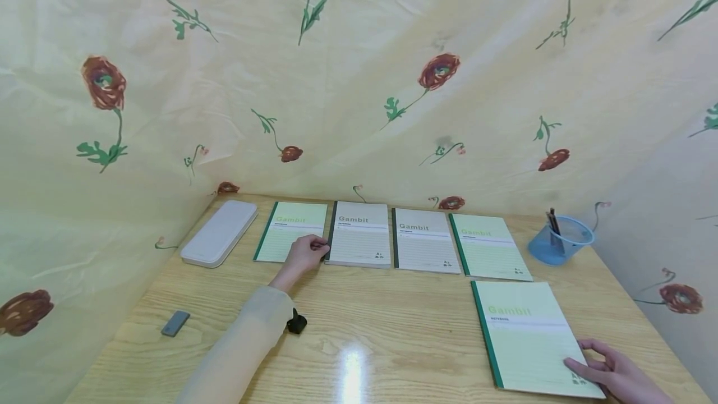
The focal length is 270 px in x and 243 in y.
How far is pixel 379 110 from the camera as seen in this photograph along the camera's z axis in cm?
54.5

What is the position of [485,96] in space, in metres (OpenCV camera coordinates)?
(0.255, -0.221, 0.501)

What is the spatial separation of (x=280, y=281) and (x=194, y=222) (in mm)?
352

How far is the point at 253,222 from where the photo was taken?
2.218ft

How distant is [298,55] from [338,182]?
33.5cm

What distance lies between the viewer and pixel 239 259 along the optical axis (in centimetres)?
60.0

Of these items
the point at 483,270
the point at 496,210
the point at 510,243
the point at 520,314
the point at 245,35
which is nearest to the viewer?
the point at 245,35

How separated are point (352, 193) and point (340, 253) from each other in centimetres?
21.0

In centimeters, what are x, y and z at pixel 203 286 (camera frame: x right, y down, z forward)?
(-30.1, 19.3, 54.7)

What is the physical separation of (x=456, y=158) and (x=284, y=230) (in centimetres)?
45.7

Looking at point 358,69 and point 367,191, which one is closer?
point 358,69

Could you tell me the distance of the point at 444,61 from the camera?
1.543ft

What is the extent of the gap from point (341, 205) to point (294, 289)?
273 mm

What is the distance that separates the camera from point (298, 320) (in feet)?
1.554

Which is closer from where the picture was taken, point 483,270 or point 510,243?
point 483,270

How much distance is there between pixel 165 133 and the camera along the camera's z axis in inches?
18.89

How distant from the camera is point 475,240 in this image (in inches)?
25.83

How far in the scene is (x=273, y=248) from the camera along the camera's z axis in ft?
2.037

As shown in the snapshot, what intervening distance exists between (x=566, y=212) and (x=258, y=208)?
829 mm

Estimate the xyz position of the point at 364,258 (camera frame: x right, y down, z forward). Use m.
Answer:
(0.033, 0.140, 0.595)

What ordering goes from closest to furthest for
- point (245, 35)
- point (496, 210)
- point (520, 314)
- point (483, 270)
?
1. point (245, 35)
2. point (520, 314)
3. point (483, 270)
4. point (496, 210)

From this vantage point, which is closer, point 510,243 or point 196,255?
point 196,255

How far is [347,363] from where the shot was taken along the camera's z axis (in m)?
0.446
